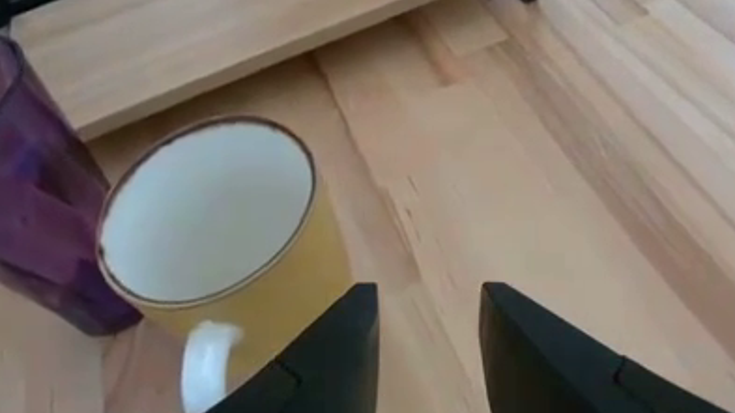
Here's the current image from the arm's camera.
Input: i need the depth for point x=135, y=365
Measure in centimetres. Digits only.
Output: 33.3
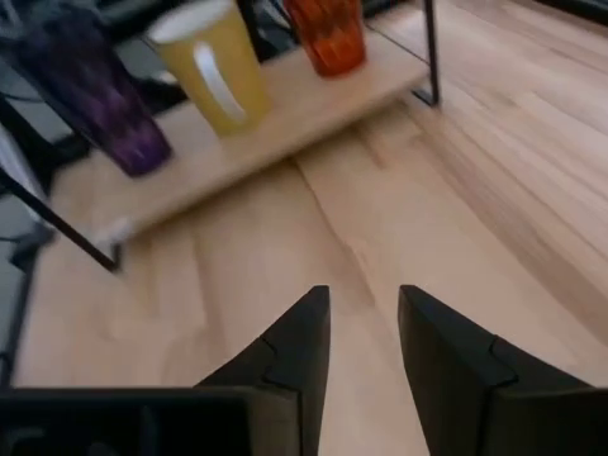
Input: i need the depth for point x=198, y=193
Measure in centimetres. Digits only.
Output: 43.1
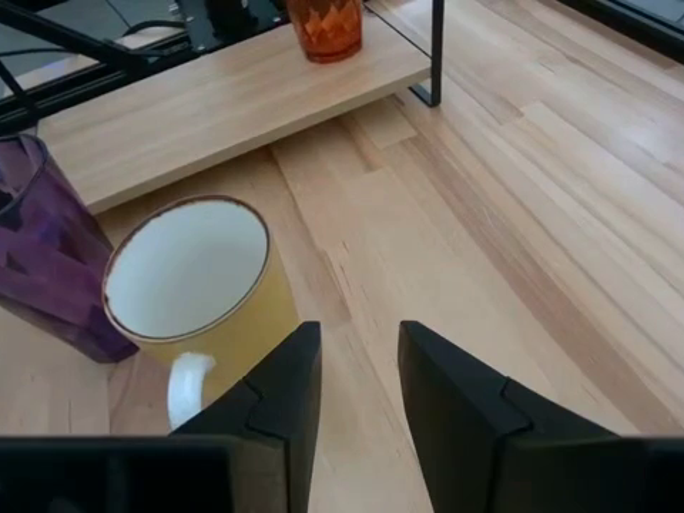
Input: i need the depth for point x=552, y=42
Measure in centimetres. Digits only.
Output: 50.5
